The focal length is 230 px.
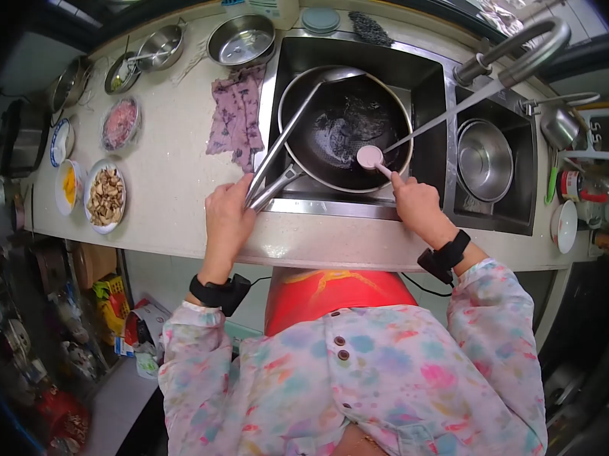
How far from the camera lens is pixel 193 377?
218 millimetres

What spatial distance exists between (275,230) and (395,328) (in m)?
0.286

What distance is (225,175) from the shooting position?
0.420 meters

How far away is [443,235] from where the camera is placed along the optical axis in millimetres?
308

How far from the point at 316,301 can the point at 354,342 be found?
0.127 metres

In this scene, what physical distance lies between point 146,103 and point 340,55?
52.1cm

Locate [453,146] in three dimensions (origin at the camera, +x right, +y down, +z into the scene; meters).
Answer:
(0.306, -0.175, 0.394)

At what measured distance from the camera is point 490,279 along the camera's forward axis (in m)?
0.245

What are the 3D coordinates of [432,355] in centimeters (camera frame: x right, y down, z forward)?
(11.8, 11.8, 16.9)

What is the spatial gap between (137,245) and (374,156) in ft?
1.962

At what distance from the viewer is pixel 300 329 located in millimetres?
229

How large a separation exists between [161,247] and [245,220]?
26.1 cm

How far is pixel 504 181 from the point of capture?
465 millimetres

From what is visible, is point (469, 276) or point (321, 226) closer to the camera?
point (469, 276)

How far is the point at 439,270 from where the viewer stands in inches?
13.39

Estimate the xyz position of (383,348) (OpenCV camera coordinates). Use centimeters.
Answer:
(7.4, 11.5, 19.2)

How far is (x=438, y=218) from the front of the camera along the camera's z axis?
0.320 metres

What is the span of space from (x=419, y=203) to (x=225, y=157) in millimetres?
352

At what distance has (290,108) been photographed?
0.441 m
